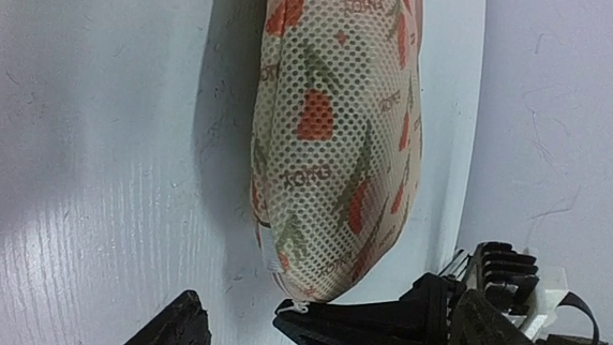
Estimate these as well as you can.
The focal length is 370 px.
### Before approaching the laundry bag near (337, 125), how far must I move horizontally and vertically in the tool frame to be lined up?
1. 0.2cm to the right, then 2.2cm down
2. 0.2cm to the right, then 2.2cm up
2

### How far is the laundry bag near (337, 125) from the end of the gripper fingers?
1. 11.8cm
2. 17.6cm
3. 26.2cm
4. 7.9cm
4

